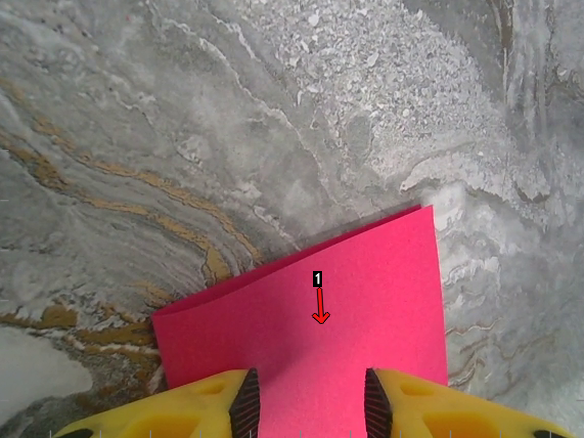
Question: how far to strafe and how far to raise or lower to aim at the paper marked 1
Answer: Right: 0.1 inches, then up: 0.2 inches

